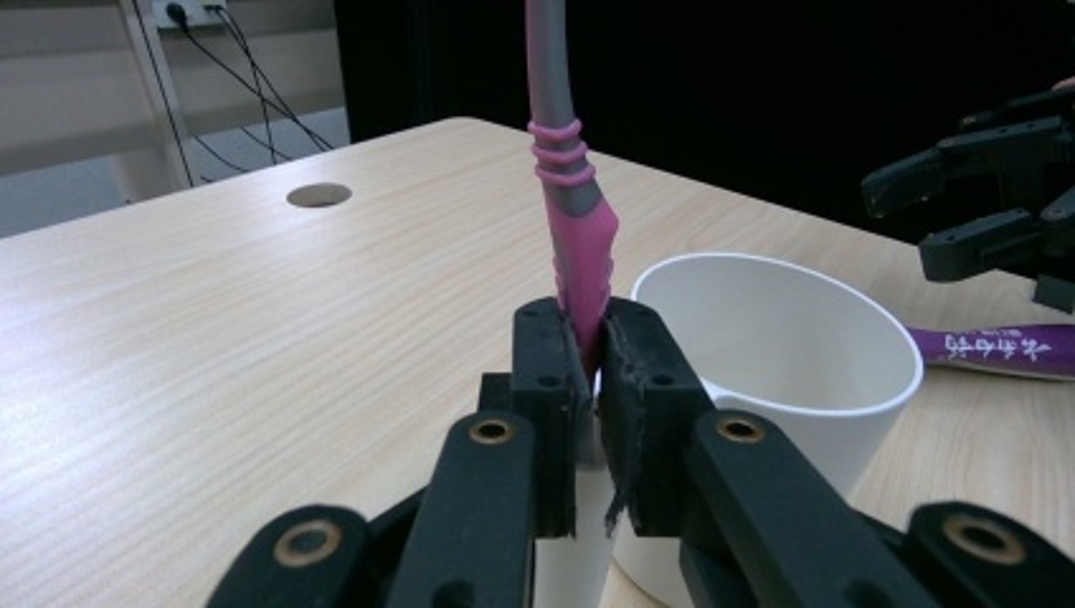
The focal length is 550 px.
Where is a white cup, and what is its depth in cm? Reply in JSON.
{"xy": [804, 358], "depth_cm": 18.2}
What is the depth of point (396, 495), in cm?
21.1
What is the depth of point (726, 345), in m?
0.194
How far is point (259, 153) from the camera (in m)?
1.747
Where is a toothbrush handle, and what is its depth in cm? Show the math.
Position in the image: (1020, 348)
Endpoints: (991, 328), (991, 371)
Size in the image = 371 - 328 = 43 px
Physical size ≈ 2.2 cm
Depth = focal length * physical size / size in the image = 550 * 2.2 / 43 = 28.1 cm
